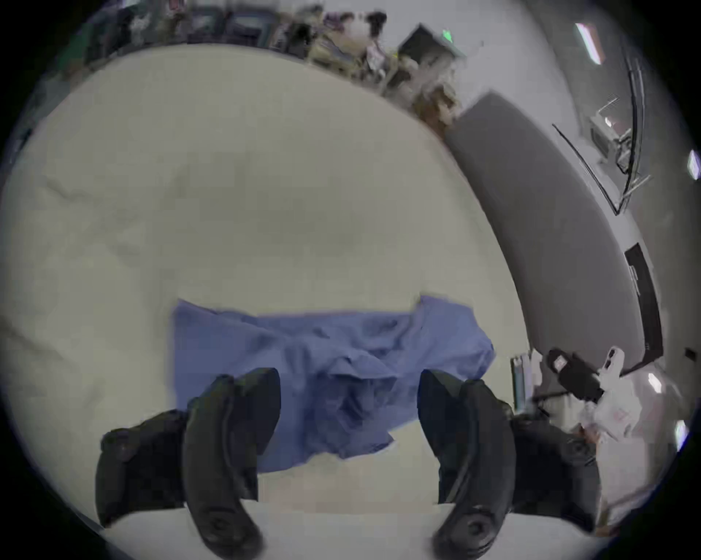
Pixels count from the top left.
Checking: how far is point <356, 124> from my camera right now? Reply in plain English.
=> It's about 49.2 cm away.
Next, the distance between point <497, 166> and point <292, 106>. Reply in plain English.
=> Best guess: 93.3 cm.
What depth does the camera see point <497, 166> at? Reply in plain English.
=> About 73.4 cm.
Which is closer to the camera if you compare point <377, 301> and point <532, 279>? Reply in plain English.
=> It's point <377, 301>.
